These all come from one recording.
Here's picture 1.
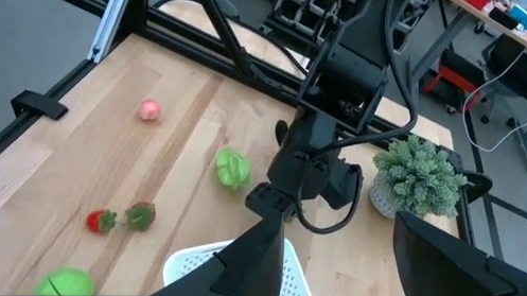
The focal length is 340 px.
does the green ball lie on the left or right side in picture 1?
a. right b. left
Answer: b.
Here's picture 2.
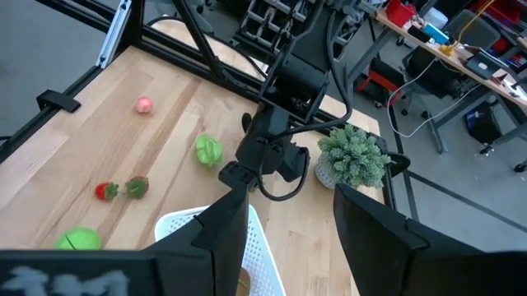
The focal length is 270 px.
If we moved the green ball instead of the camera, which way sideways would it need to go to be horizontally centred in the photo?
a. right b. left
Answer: a.
